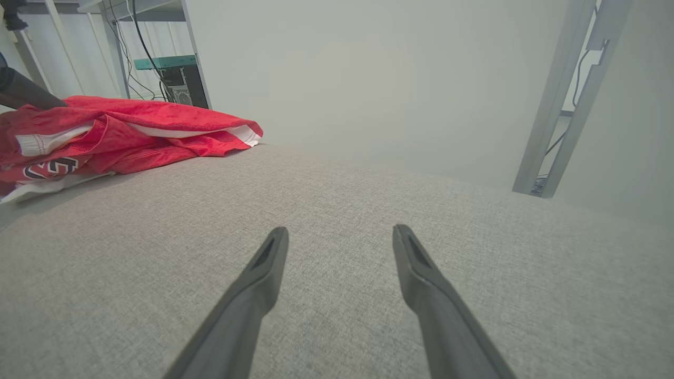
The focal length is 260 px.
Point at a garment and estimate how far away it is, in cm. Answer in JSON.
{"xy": [95, 138], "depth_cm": 26.6}
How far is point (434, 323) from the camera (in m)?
0.07
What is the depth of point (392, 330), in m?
0.11
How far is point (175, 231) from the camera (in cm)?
19.4
